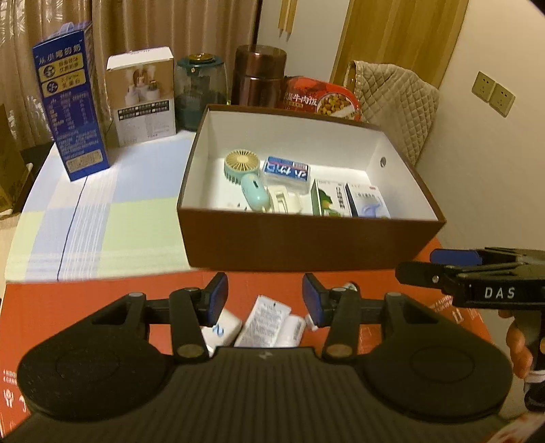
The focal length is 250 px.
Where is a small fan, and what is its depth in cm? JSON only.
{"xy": [241, 162], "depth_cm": 42.6}
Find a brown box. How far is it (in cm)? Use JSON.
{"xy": [224, 239], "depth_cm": 27.4}
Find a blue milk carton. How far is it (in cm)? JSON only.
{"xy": [72, 88], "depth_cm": 27.5}
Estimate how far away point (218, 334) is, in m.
0.23
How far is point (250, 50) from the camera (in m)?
0.44
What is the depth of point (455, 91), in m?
0.66
